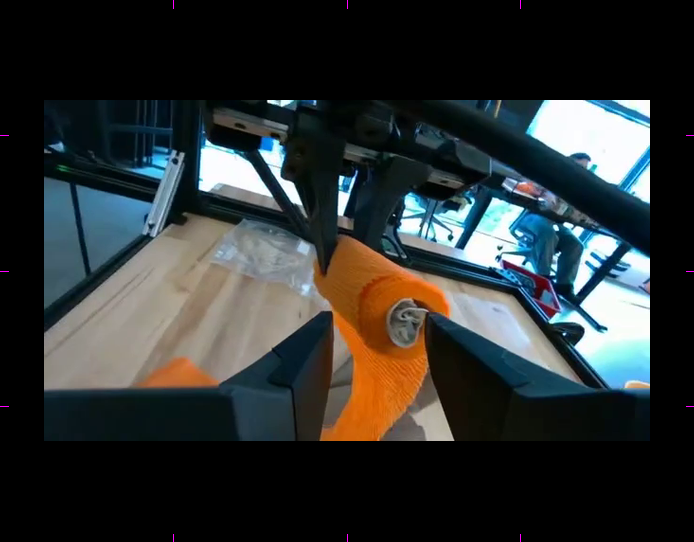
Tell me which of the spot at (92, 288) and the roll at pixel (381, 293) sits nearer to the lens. roll at pixel (381, 293)
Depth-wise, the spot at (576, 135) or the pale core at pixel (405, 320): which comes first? pale core at pixel (405, 320)
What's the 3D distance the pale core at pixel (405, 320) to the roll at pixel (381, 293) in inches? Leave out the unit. 0.5
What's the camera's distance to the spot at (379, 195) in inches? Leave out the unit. 6.9
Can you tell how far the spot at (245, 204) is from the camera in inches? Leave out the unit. 24.2
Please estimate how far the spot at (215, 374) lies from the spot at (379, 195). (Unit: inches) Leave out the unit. 10.0
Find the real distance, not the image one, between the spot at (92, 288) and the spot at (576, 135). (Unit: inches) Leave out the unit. 162.1
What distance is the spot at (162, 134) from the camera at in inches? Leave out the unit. 90.7
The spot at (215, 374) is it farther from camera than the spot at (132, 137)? No
